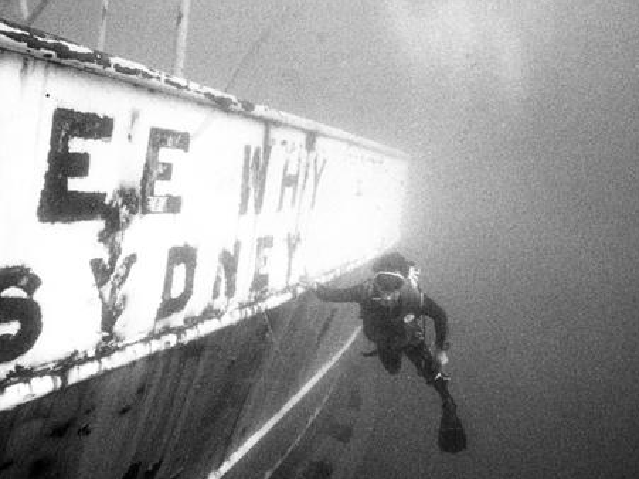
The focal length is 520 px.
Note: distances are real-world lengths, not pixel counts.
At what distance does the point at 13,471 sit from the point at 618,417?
24.7ft

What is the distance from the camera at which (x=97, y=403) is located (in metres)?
1.57

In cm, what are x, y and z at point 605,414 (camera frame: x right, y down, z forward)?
(380, 233, 705)

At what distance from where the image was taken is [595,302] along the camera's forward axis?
9.32 metres

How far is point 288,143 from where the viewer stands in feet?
8.11

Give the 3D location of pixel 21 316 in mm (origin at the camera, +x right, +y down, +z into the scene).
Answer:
(-731, 190, 1250)

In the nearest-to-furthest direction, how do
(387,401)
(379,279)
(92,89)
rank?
(92,89) < (379,279) < (387,401)

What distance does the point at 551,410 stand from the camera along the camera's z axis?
7042 mm

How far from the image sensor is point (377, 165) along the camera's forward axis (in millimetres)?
4685

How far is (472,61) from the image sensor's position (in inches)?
391

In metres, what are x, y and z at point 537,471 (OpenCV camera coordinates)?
(2.46, 2.62, 5.94)

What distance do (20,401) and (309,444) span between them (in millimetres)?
4029

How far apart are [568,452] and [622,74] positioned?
7392 millimetres

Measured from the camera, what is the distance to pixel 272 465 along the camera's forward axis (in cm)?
395

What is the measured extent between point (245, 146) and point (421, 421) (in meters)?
5.35

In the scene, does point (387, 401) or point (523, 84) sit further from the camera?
point (523, 84)

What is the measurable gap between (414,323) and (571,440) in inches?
167

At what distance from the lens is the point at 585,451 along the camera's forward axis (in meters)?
6.33

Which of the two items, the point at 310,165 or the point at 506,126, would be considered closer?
the point at 310,165

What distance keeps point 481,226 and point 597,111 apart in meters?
3.07

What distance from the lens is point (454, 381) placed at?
746cm

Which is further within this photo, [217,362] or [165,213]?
[217,362]

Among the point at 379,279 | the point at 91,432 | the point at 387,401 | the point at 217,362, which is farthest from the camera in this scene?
the point at 387,401
